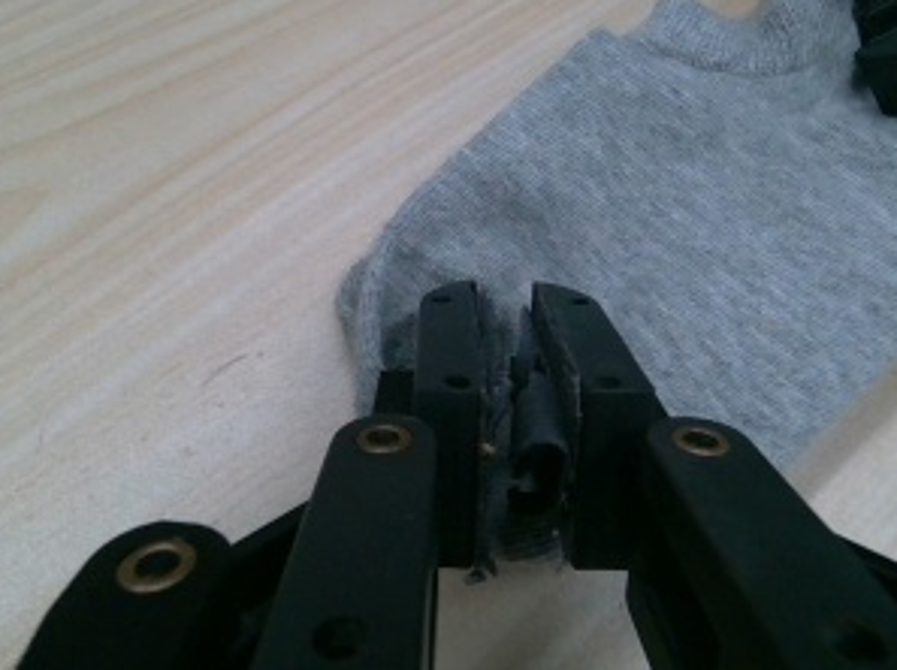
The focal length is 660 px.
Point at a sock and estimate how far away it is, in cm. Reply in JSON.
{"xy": [747, 203], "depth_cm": 12.4}
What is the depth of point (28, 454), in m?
0.11
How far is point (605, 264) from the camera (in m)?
0.12
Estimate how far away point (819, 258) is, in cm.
11.5
